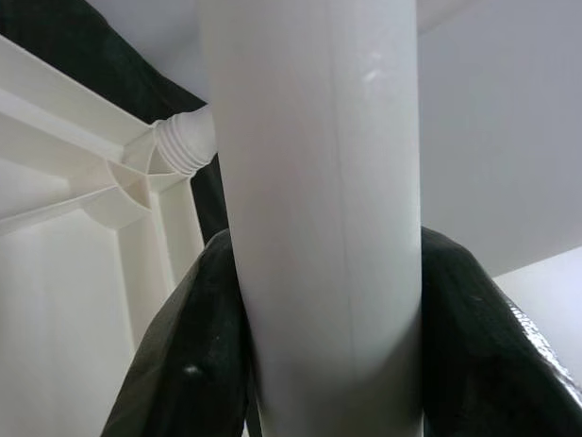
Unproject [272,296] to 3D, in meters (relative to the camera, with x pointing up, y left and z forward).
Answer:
(-0.013, 0.003, 0.062)

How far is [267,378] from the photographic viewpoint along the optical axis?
69 millimetres

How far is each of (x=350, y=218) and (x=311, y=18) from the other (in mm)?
29

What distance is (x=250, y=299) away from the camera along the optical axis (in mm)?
66

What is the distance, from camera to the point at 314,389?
63 mm

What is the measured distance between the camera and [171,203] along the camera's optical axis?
30.6 centimetres

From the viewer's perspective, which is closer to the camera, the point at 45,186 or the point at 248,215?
the point at 248,215

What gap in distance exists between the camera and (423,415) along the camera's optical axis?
70 mm

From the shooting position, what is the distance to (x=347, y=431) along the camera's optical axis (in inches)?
2.57

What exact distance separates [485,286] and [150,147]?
1.031ft

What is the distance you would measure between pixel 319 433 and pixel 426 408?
1.9 cm

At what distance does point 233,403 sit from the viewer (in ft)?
0.198

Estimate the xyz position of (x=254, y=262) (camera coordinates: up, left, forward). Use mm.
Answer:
(-7, 6, 63)

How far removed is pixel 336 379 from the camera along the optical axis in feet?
0.203

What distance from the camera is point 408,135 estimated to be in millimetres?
61

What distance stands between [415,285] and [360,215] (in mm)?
17

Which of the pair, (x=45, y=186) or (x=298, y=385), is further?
(x=45, y=186)

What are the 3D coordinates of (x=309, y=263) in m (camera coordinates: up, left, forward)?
(-0.007, -0.003, 0.058)

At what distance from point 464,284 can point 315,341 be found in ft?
0.085
